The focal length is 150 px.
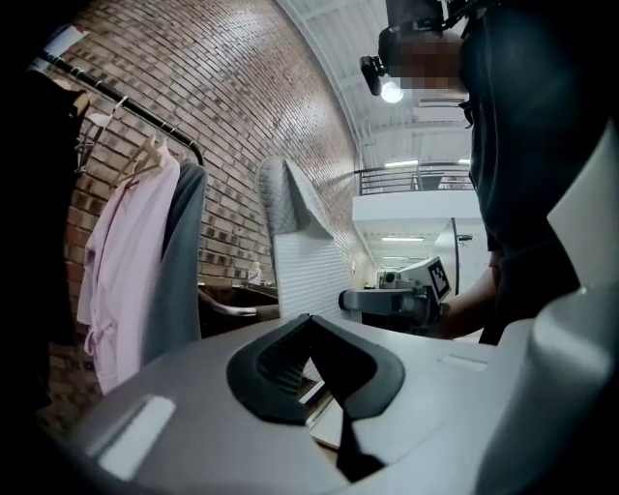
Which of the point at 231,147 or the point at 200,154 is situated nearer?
the point at 200,154

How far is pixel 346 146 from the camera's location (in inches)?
118.04

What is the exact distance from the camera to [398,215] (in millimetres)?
2703

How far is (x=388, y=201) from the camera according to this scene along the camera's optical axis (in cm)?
285.0

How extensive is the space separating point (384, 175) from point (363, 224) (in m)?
1.38

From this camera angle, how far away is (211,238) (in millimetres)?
649

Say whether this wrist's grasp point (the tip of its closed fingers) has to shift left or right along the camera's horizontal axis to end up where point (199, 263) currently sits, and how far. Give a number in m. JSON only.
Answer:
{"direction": "left", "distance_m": 0.527}

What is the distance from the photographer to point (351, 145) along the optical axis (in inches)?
135.81

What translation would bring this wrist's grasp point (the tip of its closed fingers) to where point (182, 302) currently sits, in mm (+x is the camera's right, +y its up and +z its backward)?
(-231, -46, -89)

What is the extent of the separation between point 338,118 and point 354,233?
8.895 ft

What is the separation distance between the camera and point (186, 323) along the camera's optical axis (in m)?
0.20

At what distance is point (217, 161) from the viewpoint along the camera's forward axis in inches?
25.11

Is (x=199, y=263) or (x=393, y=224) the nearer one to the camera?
(x=199, y=263)

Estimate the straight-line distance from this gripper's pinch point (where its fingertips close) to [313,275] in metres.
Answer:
0.06

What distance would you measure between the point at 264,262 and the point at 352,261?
2.68 metres

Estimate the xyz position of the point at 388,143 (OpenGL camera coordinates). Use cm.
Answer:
(251.2, 326.3, -375.4)

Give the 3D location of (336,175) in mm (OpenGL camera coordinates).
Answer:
(446, 1177, -2277)

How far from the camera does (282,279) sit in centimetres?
13.6

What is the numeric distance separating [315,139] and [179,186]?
6.279 ft

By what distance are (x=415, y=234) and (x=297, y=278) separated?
443.6cm

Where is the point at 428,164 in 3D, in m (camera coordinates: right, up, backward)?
(2.872, 1.951, -2.656)

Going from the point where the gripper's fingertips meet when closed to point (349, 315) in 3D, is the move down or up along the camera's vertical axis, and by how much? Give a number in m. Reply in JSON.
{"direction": "down", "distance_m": 0.037}

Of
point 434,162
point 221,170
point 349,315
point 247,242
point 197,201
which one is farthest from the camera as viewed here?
point 434,162

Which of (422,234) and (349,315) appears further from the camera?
(422,234)

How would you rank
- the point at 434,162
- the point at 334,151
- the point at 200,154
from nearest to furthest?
the point at 200,154 < the point at 334,151 < the point at 434,162

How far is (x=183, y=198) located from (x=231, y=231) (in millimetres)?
571

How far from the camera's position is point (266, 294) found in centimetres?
62.3
